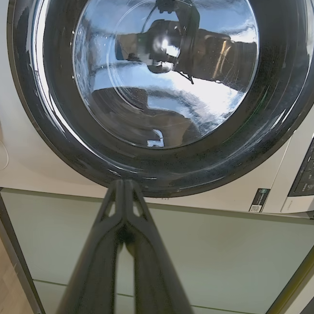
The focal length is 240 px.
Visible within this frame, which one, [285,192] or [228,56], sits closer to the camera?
[228,56]

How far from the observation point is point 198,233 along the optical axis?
572 mm

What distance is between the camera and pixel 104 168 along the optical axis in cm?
44.8

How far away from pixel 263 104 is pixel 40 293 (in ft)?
3.105

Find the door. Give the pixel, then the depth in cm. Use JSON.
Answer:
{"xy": [48, 104], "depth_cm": 38.9}

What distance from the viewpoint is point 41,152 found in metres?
0.481

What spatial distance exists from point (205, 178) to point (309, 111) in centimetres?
20.0

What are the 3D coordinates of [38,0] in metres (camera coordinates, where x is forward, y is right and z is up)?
(0.328, -0.178, 0.239)

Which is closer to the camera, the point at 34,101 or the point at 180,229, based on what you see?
the point at 34,101

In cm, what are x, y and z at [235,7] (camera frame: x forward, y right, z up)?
(34.8, 11.2, 21.6)

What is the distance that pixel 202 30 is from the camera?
0.370 metres

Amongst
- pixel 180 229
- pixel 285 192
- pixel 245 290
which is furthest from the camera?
pixel 245 290

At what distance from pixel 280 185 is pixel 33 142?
0.506 m

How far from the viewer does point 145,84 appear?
1.354 feet

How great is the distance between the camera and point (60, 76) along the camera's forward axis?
0.383 m

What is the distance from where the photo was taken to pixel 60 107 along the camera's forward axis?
1.298 feet

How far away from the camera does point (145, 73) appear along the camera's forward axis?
40.5 centimetres

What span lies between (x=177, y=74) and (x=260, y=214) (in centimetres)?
34.6
